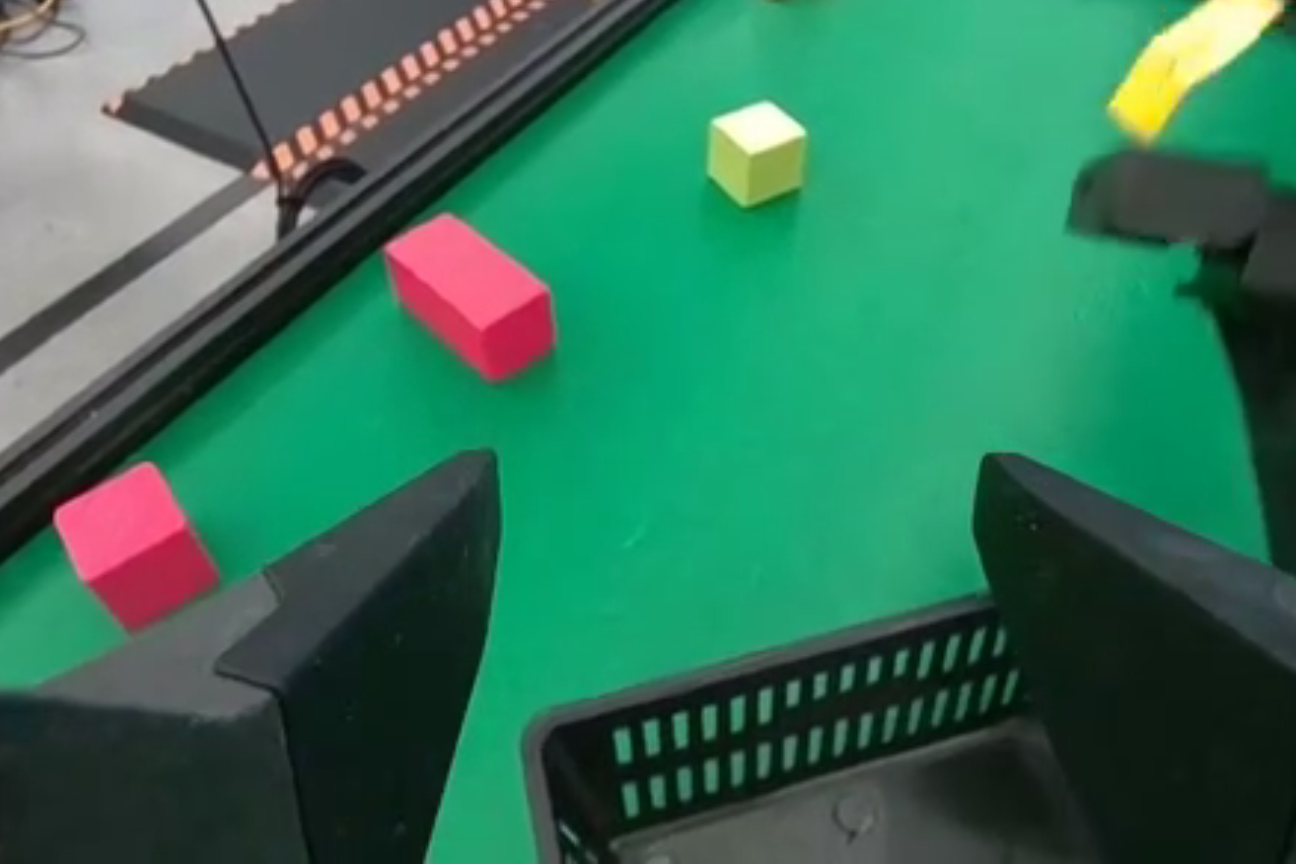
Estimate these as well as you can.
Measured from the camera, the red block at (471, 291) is 342 millimeters away.
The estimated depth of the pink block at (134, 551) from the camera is 270 millimeters.
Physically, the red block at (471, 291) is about 69 millimeters in length.
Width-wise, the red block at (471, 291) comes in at 40 millimeters.
